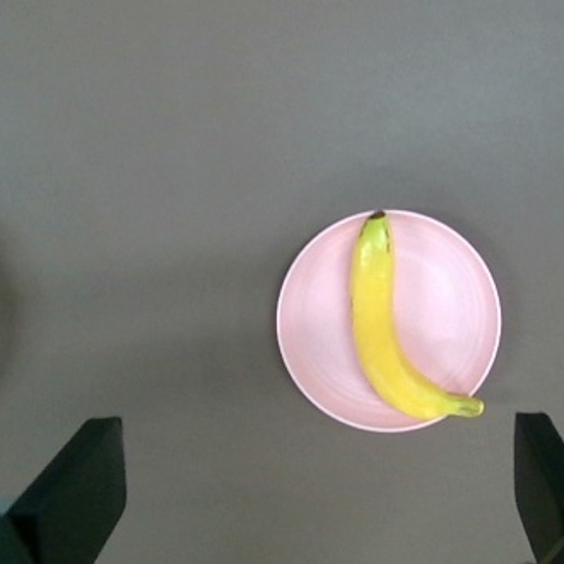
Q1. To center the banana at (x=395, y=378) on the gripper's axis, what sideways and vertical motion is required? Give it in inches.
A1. Shift 1.7 inches right and 6.1 inches down.

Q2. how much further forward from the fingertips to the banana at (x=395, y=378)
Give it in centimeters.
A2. Close to 39.7 centimeters.

